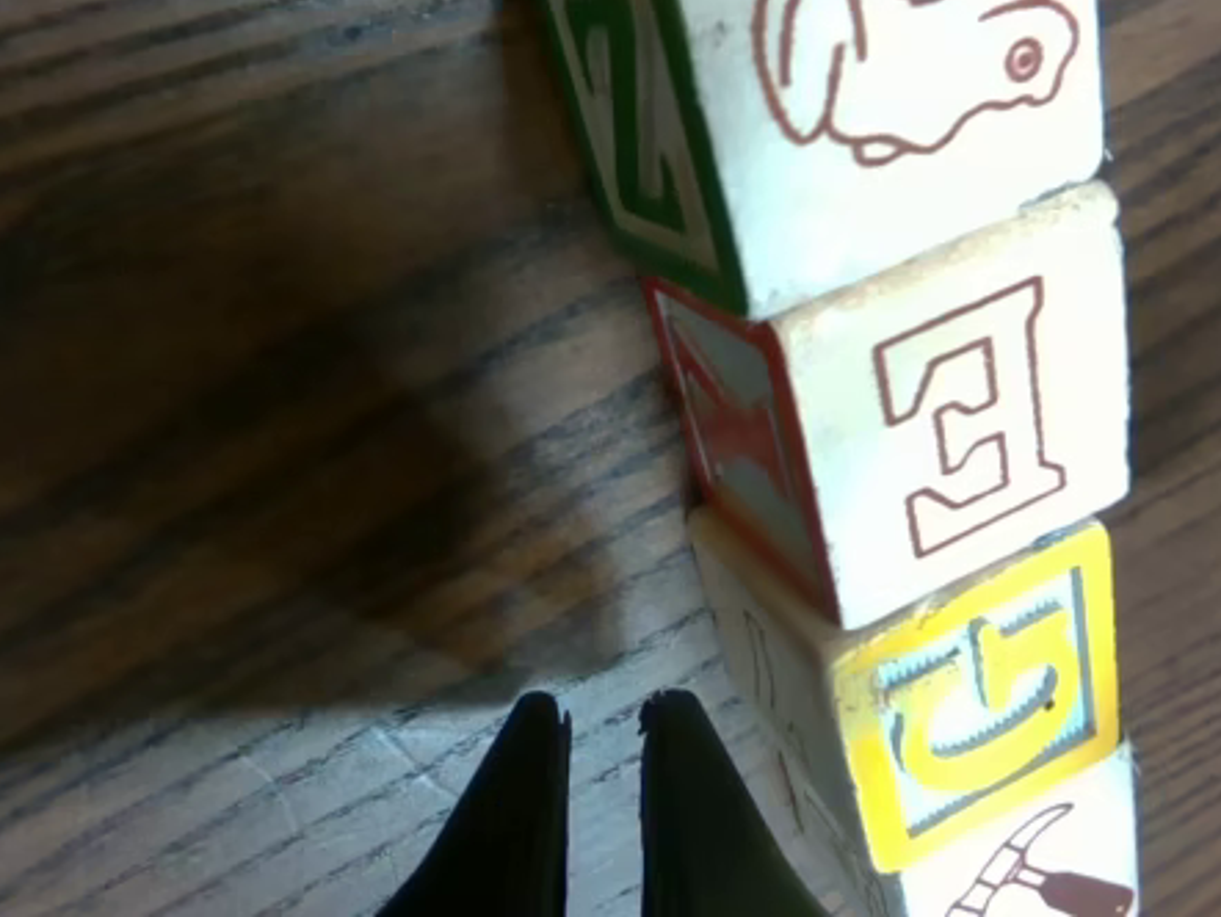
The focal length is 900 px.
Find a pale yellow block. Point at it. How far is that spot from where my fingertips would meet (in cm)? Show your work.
Where the fingertips would meet: pixel (585, 740), depth: about 9.5 cm
Pale yellow block: pixel (937, 711), depth: about 8.2 cm
Forward = object depth - fingertip depth = 8.2 - 9.5 = -1.3 cm
Right of the fingertips: about 3.2 cm
Down from the fingertips: about -0.7 cm
Straight-line distance = sqrt(forward^2 + right^2 + down^2) = sqrt((-1.3)^2 + 3.2^2 + (-0.7)^2) = 3.5 cm
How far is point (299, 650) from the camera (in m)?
0.09
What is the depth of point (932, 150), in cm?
6.2
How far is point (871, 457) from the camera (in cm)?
6.9
